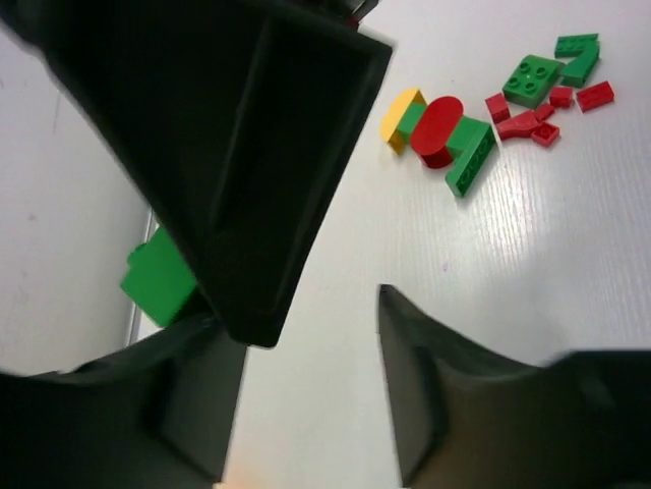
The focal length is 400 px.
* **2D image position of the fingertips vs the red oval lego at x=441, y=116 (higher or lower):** lower
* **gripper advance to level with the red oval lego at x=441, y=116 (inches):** 10
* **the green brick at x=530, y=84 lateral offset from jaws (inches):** 7 to the right
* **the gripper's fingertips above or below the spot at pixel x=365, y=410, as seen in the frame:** above
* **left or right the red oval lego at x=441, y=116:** right
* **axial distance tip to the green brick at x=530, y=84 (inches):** 10
